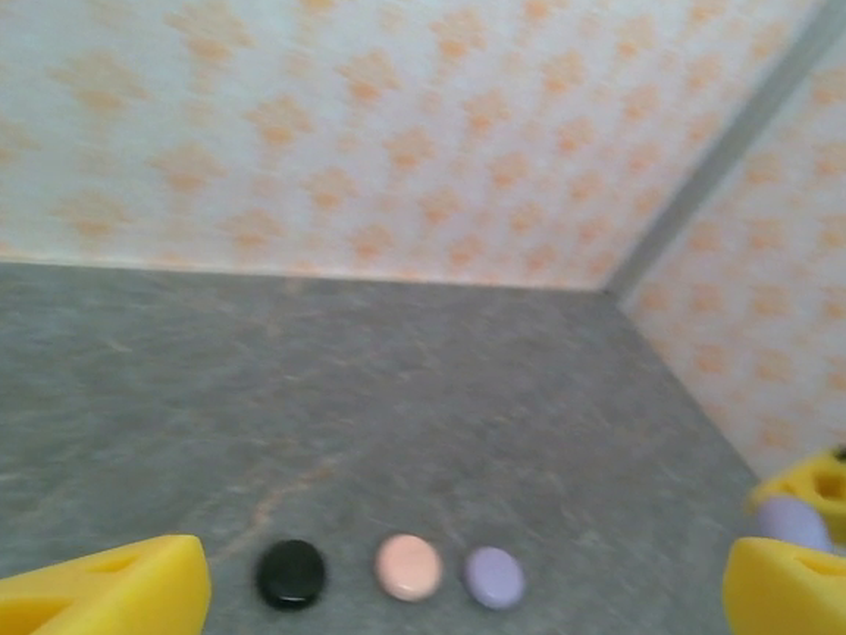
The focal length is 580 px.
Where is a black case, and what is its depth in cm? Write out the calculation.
Position in the image: (291, 573)
Opposite edges: (254, 574), (325, 574)
Size in pixels = 325 − 254 = 71 px
Physical size ≈ 4.7 cm
Distance = focal length × physical size / size in pixels = 580 × 4.7 / 71 = 38.4 cm
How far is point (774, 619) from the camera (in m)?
0.081
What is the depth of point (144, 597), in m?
0.077
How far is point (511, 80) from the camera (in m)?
0.617
